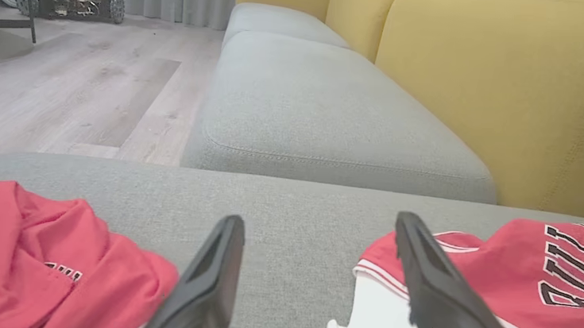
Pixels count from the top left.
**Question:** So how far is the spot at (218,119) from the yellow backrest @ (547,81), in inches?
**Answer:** ~22.9 in.

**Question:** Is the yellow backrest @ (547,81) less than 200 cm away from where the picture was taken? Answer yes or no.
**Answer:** Yes.

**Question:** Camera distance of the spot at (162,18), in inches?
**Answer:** ~137.6 in.

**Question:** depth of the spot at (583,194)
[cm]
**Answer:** ~63.2 cm.

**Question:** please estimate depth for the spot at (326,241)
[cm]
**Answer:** ~34.1 cm.

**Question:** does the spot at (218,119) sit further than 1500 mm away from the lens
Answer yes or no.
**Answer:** No.

